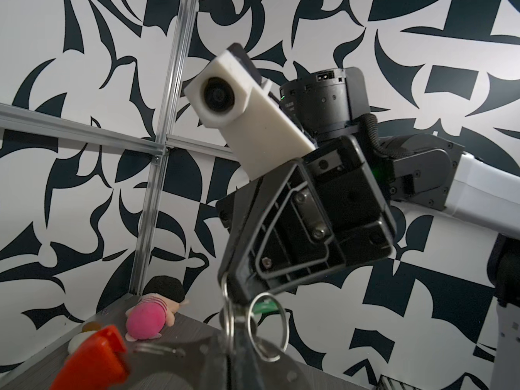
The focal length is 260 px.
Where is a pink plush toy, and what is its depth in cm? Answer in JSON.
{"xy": [152, 314], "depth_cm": 60.3}
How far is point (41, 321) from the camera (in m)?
0.522
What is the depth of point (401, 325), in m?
0.658
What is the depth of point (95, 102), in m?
0.528
